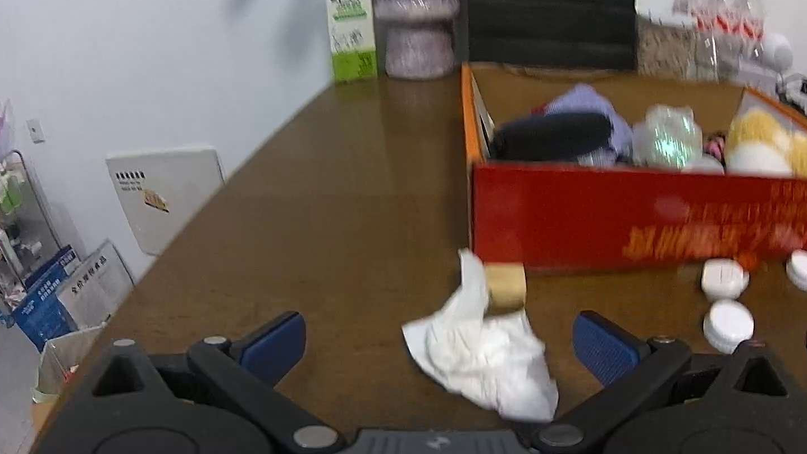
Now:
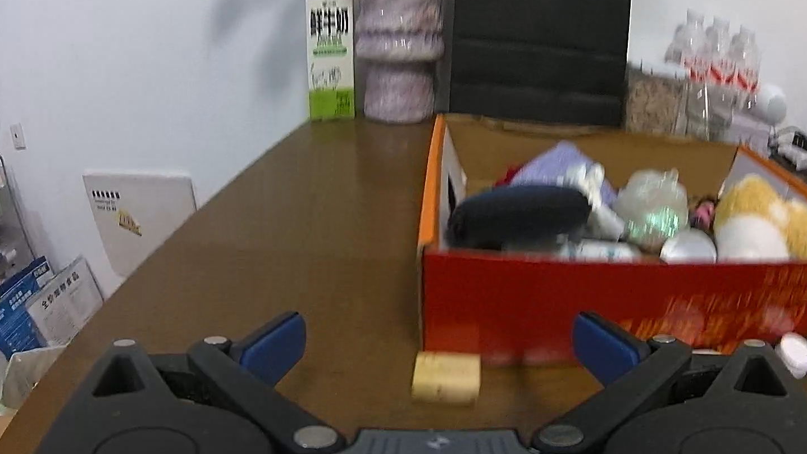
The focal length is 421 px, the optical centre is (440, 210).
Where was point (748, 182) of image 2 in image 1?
[753, 115]
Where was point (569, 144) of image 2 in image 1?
[587, 87]
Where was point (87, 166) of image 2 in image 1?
[109, 150]
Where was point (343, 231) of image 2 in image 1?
[384, 174]
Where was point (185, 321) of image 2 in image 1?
[242, 262]
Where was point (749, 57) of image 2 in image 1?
[754, 7]
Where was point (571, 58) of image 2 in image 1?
[583, 11]
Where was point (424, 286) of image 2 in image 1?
[474, 198]
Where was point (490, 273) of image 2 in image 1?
[531, 182]
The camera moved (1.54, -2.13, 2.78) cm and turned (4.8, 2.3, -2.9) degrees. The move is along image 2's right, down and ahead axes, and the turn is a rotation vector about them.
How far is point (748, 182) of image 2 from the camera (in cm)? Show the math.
In image 1: (753, 115)
Lens distortion: too large to triangulate
Depth ≈ 25.2 cm
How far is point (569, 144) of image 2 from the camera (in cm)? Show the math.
In image 1: (587, 87)
Lens distortion: too large to triangulate
Depth ≈ 37.2 cm
